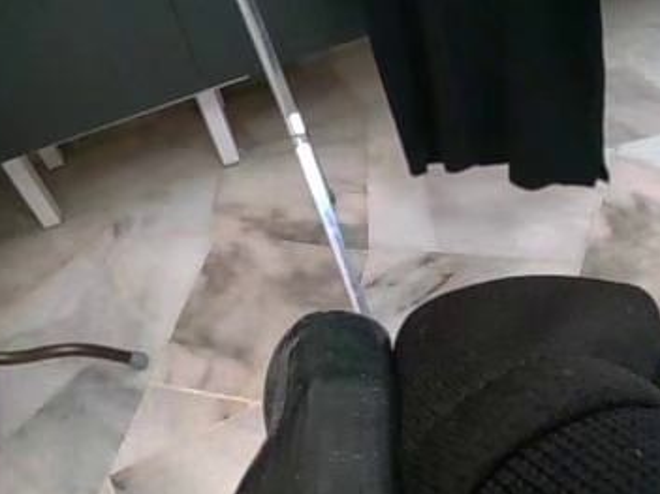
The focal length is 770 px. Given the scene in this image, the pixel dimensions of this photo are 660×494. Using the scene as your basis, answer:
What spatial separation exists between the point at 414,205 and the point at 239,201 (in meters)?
0.348

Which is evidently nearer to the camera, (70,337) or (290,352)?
(290,352)

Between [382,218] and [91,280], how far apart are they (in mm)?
544

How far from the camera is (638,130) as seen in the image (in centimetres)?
132.7

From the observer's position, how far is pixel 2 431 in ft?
3.828

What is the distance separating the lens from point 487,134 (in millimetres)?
1110

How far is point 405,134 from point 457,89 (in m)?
0.151

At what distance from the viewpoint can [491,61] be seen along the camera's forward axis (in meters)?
1.023

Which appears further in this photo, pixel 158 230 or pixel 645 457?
pixel 158 230

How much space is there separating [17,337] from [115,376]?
0.249 m

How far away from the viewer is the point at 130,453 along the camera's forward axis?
42.23 inches

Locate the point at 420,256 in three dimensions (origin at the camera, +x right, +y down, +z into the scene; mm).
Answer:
(146, 17, 1228)

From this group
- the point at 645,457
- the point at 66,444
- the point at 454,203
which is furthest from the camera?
the point at 454,203

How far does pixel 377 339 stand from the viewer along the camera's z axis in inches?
3.72

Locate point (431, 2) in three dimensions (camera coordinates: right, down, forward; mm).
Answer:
(132, -316, 1004)

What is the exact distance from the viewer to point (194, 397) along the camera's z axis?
3.683 ft

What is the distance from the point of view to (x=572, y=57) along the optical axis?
942mm

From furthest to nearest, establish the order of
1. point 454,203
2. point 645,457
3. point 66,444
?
point 454,203 > point 66,444 > point 645,457

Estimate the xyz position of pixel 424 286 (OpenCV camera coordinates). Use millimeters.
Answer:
(146, 62, 1174)

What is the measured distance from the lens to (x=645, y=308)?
0.351 ft

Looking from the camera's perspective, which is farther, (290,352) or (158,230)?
(158,230)

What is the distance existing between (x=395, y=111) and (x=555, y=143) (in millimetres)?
258

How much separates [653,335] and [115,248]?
1434mm
